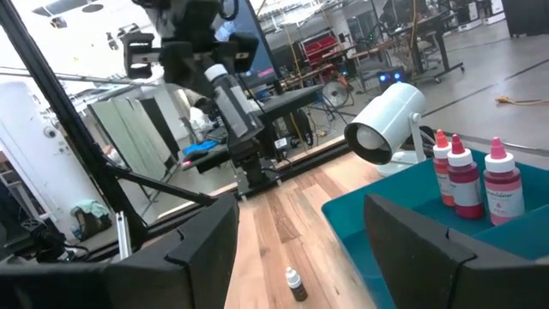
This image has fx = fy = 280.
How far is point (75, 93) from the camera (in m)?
3.939
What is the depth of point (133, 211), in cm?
74.9
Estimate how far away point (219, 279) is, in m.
0.079
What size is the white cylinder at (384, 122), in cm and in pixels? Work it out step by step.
True span ≈ 17.7 cm
Edge pixels: (359, 155), (412, 86)
Span in pixels = √((412 − 359)² + (155 − 86)²) = 87 px
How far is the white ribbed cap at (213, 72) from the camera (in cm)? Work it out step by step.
True span ≈ 2.6 cm
Edge pixels: (205, 76), (224, 67)
Span in pixels = √((224 − 205)² + (76 − 67)²) = 21 px
Depth = focal length × true span ÷ span in pixels = 280 × 2.6 ÷ 21 = 34.7 cm
